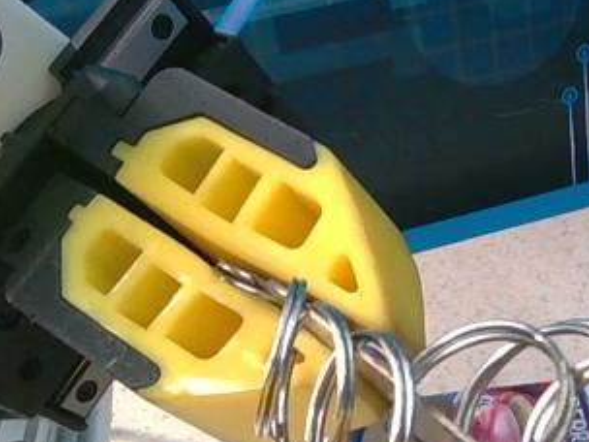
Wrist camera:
Figure out whether the point at 8,92 or the point at 526,35 is nearer the camera.
=> point at 8,92
What distance separates the point at 274,285 from the camera? Give it in cm. Roughly is fine. Just the number.
=> 13
Distance of the point at 138,390 from the lens? Give it in cm. Roughly is fine. Just the number.
=> 13
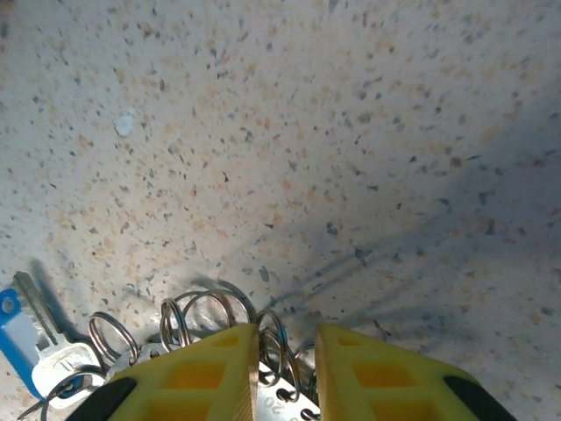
What distance separates the point at 78,96 from the camera? Give it in cm. Roughly is fine. Just the number.
=> 12
Distance of the point at 341,184 from the lens? Give it in cm. Roughly is fine. Just the number.
=> 11
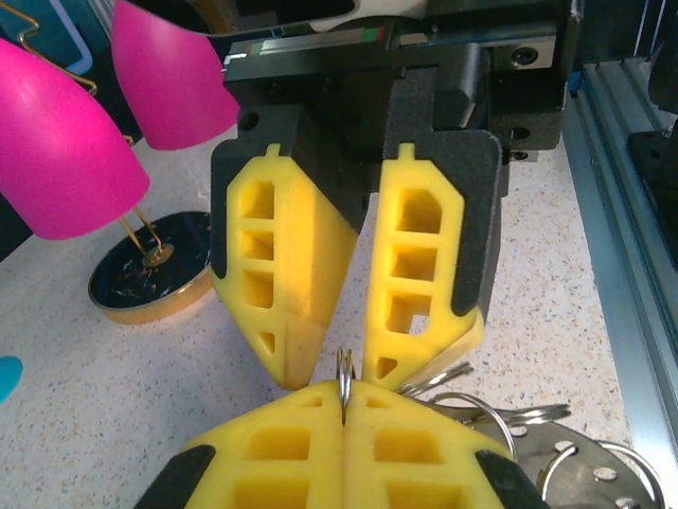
What distance separates the point at 295,244 from the camera? Give it in cm. Roughly is fine. Just the number.
=> 11
Distance of the point at 127,286 from the lens? Give it in cm. Roughly is fine. Just the number.
=> 41
